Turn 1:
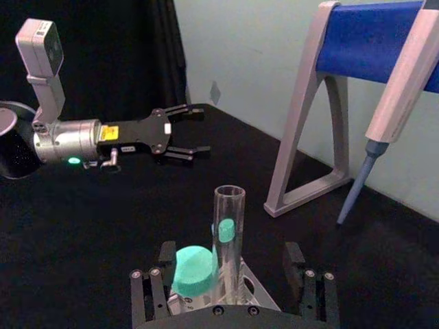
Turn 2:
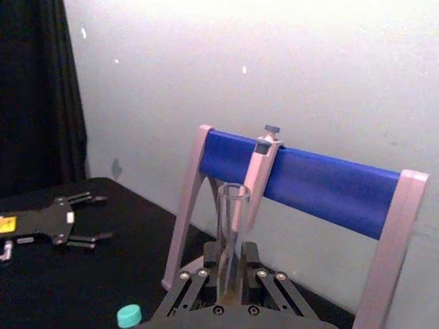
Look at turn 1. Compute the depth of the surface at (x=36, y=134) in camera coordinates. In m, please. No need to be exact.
0.33 m
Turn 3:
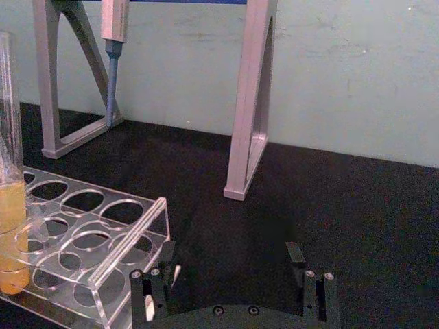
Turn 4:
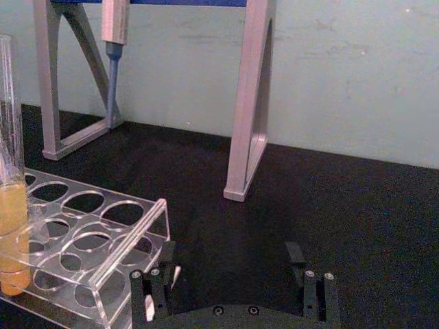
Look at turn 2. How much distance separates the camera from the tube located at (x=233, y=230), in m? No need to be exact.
0.14 m
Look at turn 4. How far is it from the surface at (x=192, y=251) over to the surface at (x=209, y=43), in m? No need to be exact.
0.32 m
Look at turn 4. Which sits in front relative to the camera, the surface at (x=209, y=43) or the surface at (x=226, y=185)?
The surface at (x=226, y=185)
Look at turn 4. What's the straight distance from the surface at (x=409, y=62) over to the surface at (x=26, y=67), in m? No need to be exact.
0.68 m
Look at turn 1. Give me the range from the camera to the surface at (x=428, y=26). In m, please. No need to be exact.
0.19 m
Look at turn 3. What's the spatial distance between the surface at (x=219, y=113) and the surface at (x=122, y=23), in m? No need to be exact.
0.22 m
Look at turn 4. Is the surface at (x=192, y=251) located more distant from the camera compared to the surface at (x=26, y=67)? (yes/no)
No
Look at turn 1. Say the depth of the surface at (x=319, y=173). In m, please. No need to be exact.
0.48 m
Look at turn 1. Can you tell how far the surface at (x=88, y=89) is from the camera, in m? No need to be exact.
0.83 m
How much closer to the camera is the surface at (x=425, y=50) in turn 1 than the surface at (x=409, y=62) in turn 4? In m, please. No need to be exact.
0.16 m
